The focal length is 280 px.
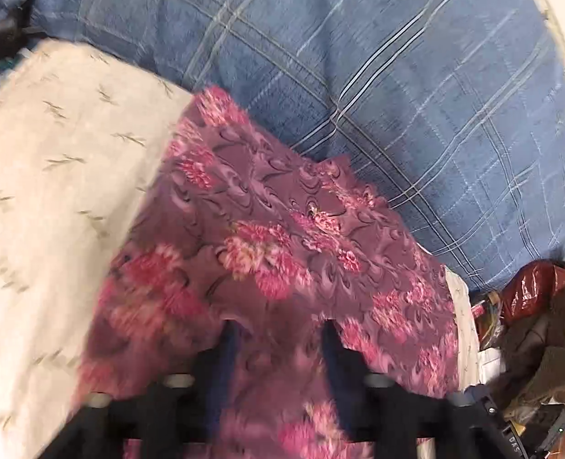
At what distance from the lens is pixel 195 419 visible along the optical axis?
6.4 centimetres

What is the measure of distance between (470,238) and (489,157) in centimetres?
15.9

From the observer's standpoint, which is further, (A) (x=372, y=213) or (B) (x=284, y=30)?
(A) (x=372, y=213)

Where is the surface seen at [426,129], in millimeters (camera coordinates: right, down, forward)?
(176, -127, 302)

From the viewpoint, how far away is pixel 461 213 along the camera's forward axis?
0.388 meters

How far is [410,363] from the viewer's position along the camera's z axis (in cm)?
24.1

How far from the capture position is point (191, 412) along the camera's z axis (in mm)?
66

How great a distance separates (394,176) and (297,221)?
0.624ft

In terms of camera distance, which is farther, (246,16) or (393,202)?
(393,202)

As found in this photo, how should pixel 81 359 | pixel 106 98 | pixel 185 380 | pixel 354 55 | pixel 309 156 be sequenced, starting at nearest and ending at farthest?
1. pixel 185 380
2. pixel 81 359
3. pixel 106 98
4. pixel 354 55
5. pixel 309 156

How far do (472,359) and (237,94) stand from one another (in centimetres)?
59.0

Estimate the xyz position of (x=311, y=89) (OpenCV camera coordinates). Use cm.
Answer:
(3.0, -14.7, 26.9)

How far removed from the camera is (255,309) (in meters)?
0.171

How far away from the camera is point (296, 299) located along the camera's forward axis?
19.1cm

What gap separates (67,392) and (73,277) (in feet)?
0.211

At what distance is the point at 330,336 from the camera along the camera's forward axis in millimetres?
112

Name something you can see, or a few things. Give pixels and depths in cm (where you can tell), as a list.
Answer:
- blue plaid blanket (384,70): 25.3 cm
- red bag (534,289)

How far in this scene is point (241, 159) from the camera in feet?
0.745
